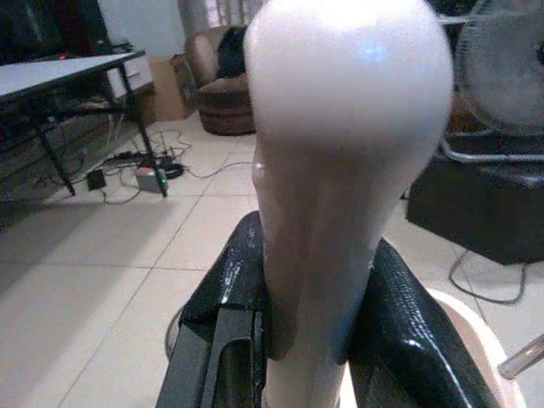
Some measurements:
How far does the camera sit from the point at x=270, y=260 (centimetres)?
Approximately 6.1 centimetres
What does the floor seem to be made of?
The floor seems to be made of pale, glossy tiles.
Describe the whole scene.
A smooth, pale, rounded object is held upright between two shiny black gripper fingers, close to the camera. Behind it is a room with a light tiled floor, a table on the left with cables tangled beneath it, and a brown armchair at the back. A fan stands on the right above a dark, boxy object.
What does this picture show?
A gripper with shiny black fingers holds a smooth, pale object with a rounded end in a tiled room.
